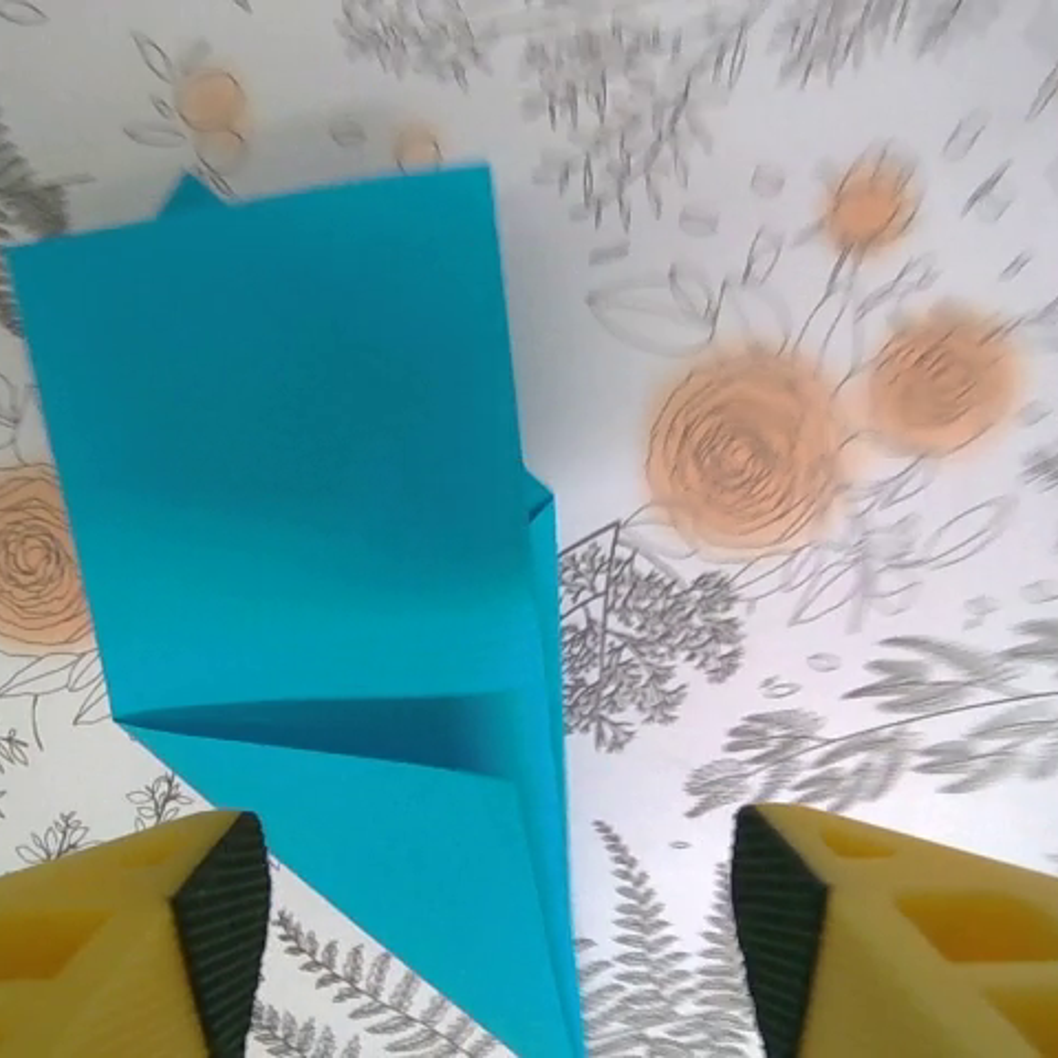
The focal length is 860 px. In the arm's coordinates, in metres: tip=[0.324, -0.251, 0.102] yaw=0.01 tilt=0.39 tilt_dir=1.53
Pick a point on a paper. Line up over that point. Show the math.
Paper: pixel (309, 516)
Where the gripper would land: (486, 692)
Gap right in the image ≈ -0.034 m
Gap up in the image ≈ 0.033 m
Image right, in the arm's axes = (cos(yaw), sin(yaw)) = (cos(0.01), sin(0.01)) = (1.000, 0.010)
Image up, in the arm's axes = (-sin(yaw), cos(yaw)) = (-0.010, 1.000)
Move = gap right × image right + gap up × image up = -0.034 × (1.000, 0.010) + 0.033 × (-0.010, 1.000) = (-0.034, 0.033) m
Goal = tip + move = (0.324, -0.251) + (-0.034, 0.033) = (0.290, -0.218) m
Distance to move = √((-0.034)² + 0.033²) = 0.047 m
Lined up already (within 0.02 m)? 0.047 ≥ 0.02, so no
